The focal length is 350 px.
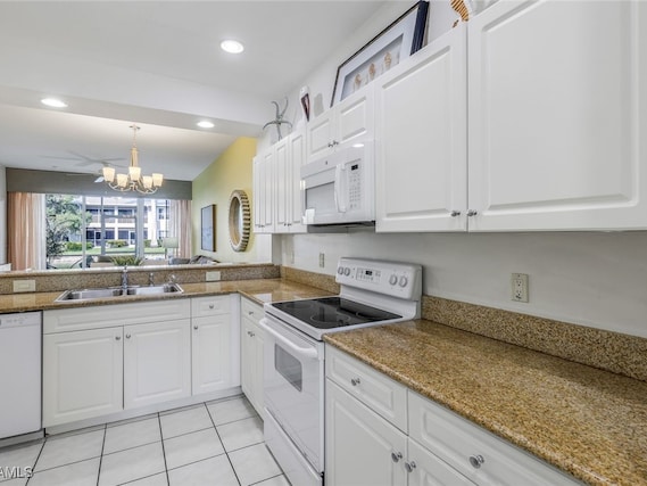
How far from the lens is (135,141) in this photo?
5002 mm

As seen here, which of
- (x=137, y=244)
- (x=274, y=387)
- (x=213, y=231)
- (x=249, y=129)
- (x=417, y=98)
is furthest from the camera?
(x=137, y=244)

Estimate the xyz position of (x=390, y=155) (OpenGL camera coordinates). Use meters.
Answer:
(0.30, 0.39, -1.53)

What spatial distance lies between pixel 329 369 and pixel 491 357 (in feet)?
2.11

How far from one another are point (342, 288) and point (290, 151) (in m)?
1.06

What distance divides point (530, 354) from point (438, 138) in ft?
2.82

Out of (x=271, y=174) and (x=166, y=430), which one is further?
(x=271, y=174)

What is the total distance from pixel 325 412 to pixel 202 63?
2545 mm

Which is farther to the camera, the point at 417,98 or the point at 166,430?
the point at 166,430

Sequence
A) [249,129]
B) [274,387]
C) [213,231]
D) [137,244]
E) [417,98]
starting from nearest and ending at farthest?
[417,98]
[274,387]
[249,129]
[213,231]
[137,244]

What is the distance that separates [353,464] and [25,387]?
2092 mm

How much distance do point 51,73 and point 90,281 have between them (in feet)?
5.11

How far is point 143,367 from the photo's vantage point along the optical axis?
243 centimetres

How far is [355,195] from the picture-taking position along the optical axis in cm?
171

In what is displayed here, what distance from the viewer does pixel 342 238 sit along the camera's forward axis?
253cm

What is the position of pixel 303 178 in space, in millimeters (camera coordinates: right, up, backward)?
(-130, 410, -2188)

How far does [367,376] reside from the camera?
4.12 feet

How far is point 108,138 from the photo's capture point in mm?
4857

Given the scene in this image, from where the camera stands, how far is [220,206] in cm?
597

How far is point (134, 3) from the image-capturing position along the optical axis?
198 centimetres

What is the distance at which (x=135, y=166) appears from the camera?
15.2 ft

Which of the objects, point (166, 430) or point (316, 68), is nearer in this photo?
point (166, 430)

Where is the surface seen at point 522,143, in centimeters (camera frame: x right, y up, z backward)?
(58, 29, -102)
